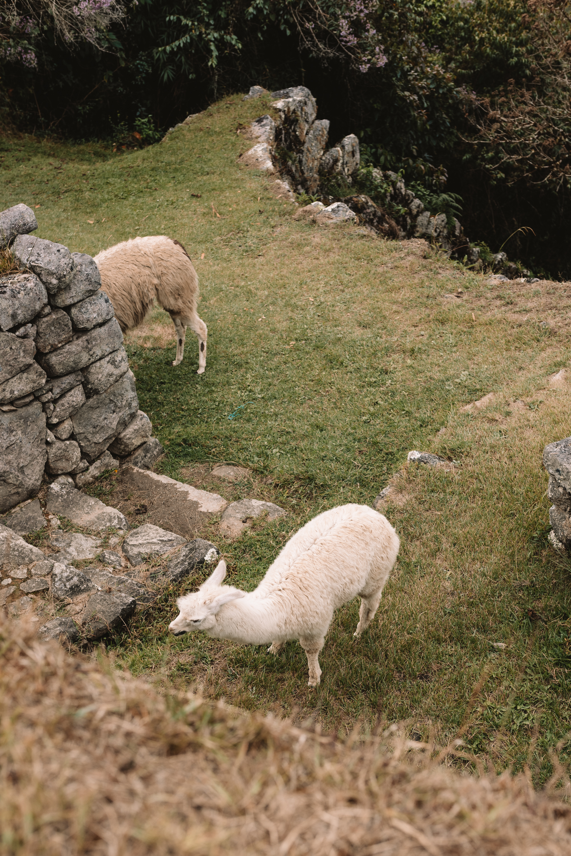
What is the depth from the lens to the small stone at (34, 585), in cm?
457.0
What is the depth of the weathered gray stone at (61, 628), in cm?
414.1
